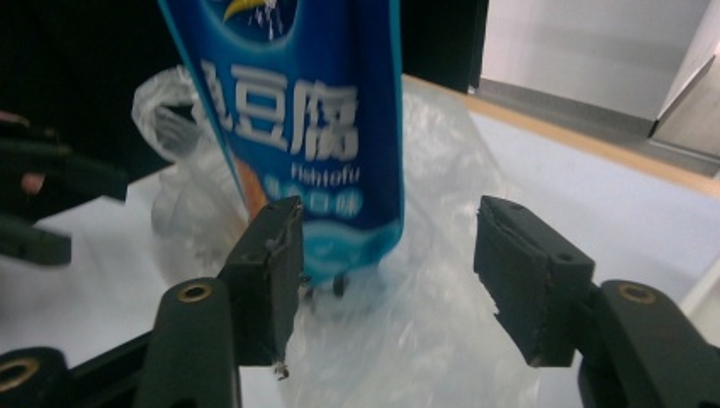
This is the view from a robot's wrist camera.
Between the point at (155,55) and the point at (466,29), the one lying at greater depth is the point at (466,29).
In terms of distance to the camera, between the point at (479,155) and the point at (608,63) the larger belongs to the point at (608,63).
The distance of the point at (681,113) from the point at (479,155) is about 1.808 m.
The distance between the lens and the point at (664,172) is 0.358 m.
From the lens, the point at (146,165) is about 1.105 m away.
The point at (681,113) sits 1.511 m from the camera.
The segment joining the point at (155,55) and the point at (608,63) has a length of 1.561 m.
